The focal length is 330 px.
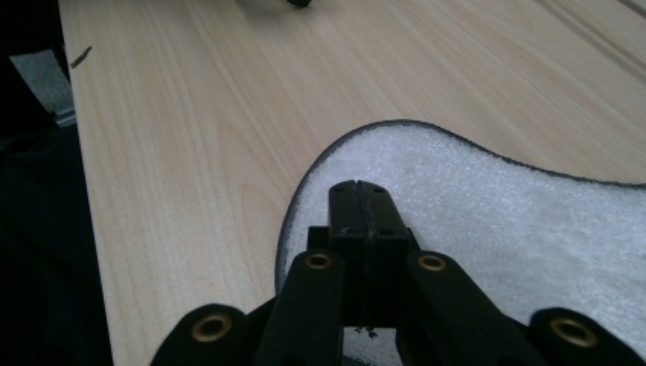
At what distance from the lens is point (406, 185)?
0.14 metres

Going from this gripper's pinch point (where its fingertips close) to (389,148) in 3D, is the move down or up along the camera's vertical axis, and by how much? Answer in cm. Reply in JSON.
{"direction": "up", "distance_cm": 2.2}

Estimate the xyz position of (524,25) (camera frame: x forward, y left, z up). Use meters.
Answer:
(0.176, -0.109, 0.084)

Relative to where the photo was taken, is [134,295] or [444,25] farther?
[444,25]

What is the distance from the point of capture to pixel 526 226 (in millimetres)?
127

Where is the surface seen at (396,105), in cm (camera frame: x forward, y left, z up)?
(16.0, -3.6, 3.7)

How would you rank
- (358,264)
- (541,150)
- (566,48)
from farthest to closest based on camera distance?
(566,48)
(541,150)
(358,264)

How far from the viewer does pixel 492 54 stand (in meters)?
0.17

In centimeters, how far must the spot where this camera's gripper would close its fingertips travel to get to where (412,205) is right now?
3.6

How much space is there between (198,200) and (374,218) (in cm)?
9.3

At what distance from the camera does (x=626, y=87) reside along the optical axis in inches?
5.96

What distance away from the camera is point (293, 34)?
0.629ft

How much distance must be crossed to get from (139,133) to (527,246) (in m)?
0.18

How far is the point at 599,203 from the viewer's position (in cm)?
12.8

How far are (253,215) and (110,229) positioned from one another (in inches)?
2.53

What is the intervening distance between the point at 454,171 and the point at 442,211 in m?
0.02

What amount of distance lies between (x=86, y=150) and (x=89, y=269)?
0.09 m

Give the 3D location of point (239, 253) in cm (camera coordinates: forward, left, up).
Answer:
(13.3, 3.3, -2.9)

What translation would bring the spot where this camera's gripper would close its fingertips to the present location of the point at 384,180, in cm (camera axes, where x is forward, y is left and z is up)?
(3.0, -1.8, 0.7)

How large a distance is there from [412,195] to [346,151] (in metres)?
0.04

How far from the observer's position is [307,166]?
0.488 ft

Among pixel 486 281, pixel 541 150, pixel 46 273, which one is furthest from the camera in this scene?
pixel 46 273

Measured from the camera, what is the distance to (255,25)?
0.20 m

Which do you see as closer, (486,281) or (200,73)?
(486,281)

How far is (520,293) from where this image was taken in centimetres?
11.6

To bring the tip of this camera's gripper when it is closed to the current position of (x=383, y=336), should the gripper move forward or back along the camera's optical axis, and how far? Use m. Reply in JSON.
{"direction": "back", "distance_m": 0.021}

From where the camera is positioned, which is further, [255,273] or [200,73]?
[200,73]
